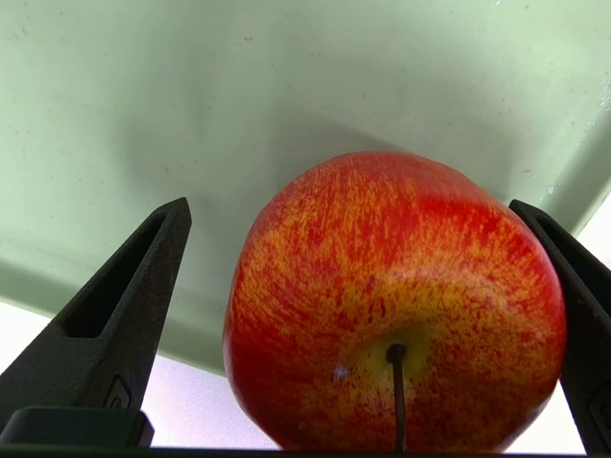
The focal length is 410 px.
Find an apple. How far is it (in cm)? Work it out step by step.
Position in the image: (392, 306)
Opposite edges: (229, 299), (564, 305)
Size in pixels = sqrt((564 - 229)^2 + (305 - 299)^2) = 335 px
Physical size ≈ 6.5 cm
Distance = focal length * physical size / size in pixels = 410 * 6.5 / 335 = 8.0 cm
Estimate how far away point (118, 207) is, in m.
0.143
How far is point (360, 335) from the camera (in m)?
0.077
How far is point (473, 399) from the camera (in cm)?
8.1
